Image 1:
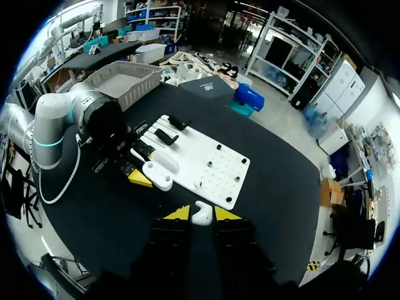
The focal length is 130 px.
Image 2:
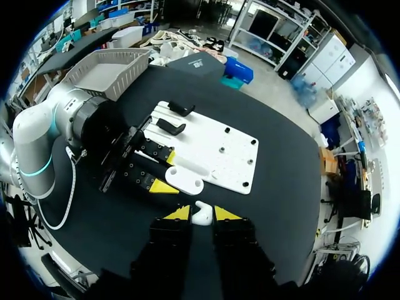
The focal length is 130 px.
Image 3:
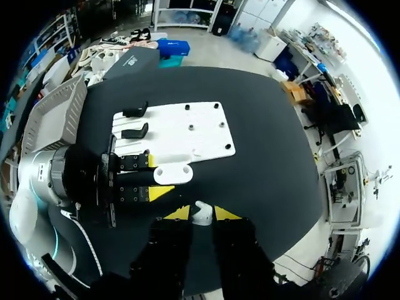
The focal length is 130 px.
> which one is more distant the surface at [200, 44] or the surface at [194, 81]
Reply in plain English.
That would be the surface at [200, 44].
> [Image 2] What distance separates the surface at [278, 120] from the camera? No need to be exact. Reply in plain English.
Roughly 17 in from the viewpoint.
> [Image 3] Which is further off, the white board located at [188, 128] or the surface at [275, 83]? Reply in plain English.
The surface at [275, 83] is more distant.
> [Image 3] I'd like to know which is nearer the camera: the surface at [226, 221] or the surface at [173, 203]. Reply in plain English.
The surface at [226, 221], it seems.
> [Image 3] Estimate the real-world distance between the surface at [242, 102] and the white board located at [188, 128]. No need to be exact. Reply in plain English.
8 in
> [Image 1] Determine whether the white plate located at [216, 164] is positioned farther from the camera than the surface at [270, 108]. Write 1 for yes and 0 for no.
0
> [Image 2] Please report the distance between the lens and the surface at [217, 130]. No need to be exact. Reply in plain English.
It's about 13 in away.
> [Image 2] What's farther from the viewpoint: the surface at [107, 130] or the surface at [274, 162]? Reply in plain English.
It would be the surface at [274, 162].
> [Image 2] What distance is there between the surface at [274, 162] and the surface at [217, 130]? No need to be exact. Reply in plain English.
That's roughly 8 in.
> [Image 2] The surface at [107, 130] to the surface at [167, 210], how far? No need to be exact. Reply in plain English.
8 in
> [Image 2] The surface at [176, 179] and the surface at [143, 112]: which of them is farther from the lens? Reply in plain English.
The surface at [143, 112] is deeper.
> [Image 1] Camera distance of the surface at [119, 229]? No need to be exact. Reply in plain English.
About 9 in.
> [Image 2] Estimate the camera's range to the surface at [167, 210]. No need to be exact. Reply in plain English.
10 in.
